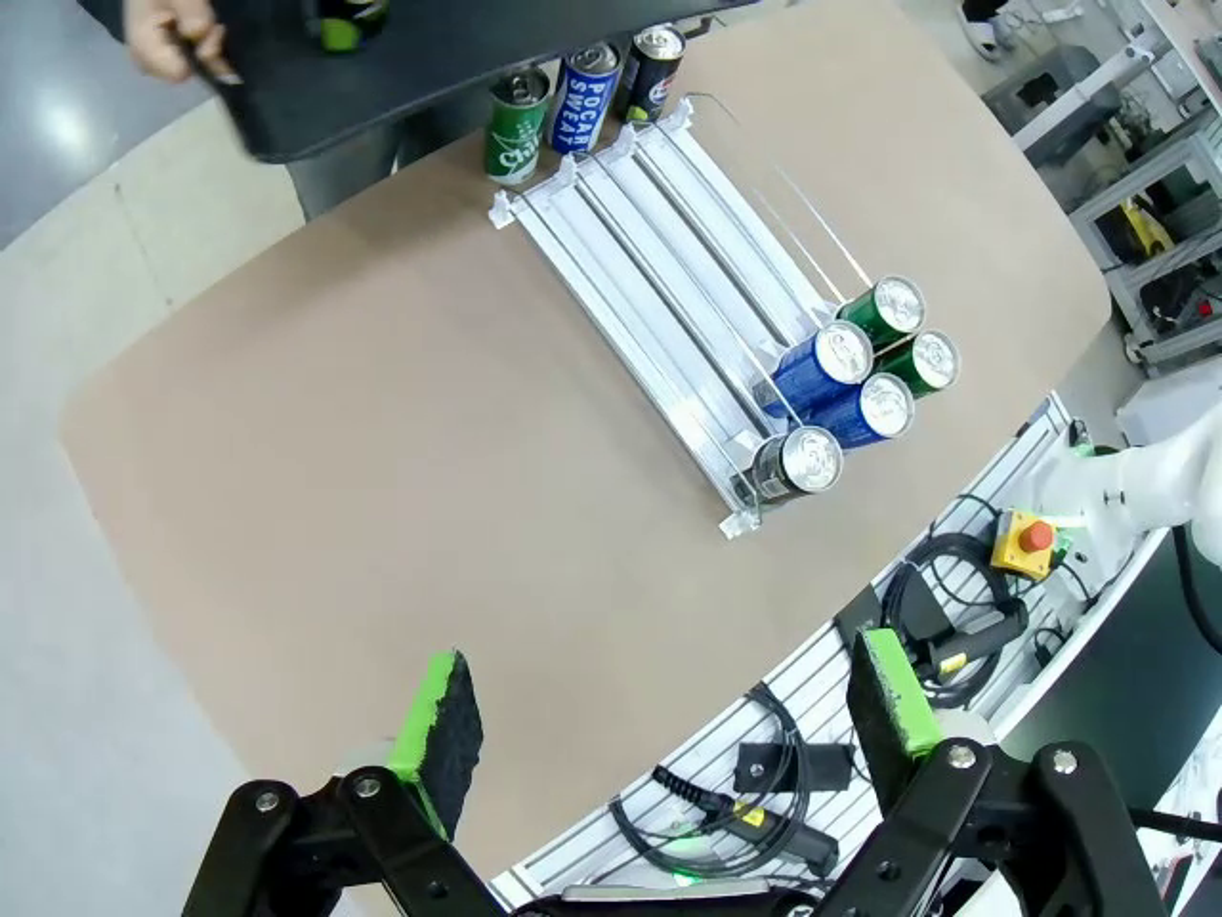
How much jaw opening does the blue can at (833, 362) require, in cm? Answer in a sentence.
For the blue can at (833, 362), the width is 5.0 centimeters.
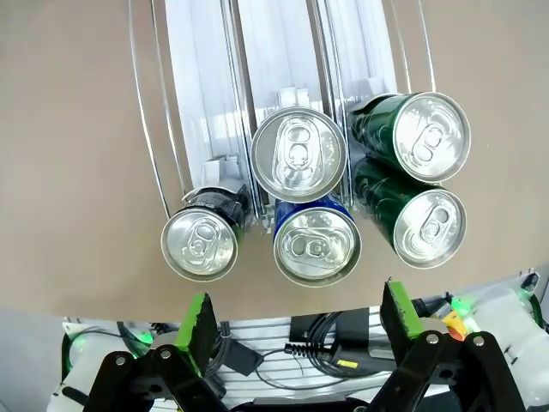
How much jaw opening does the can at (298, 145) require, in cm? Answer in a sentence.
For the can at (298, 145), the width is 5.0 centimeters.
